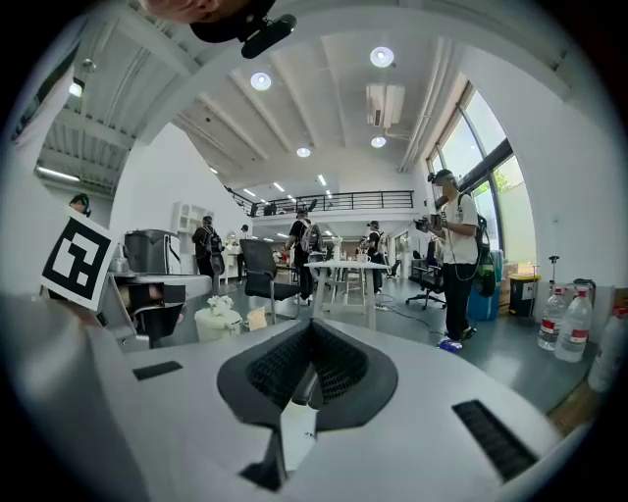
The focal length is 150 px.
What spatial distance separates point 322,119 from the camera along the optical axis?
4228 millimetres

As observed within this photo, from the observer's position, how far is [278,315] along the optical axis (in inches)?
71.01

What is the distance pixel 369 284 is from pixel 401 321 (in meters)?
1.034

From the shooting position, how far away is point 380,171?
507.9 cm

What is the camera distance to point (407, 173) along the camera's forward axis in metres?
4.827

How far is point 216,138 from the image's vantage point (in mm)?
4511

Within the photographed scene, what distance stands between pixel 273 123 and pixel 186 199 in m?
4.122

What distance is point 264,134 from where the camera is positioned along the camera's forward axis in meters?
4.917

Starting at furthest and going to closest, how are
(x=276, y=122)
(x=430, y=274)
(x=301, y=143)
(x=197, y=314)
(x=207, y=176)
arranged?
(x=301, y=143), (x=276, y=122), (x=207, y=176), (x=430, y=274), (x=197, y=314)

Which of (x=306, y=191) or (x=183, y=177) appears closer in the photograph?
(x=183, y=177)

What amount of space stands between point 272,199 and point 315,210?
7.368 feet

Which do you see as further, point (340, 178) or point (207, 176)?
point (340, 178)

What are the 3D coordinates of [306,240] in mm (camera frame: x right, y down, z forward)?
(-115, -111, 2178)

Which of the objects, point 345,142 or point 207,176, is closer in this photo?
point 207,176

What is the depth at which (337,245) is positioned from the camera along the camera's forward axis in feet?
6.125

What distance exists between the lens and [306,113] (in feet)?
13.055

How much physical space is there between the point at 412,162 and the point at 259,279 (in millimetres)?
6123

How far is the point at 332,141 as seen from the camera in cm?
522.8

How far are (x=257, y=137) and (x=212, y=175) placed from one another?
3.177 meters

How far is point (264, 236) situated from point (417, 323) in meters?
7.709

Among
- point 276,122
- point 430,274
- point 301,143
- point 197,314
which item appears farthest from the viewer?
point 301,143

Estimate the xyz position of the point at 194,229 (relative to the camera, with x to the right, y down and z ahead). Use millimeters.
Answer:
(-2652, -406, 2757)

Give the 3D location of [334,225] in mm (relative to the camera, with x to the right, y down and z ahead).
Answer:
(808, -914, 6010)
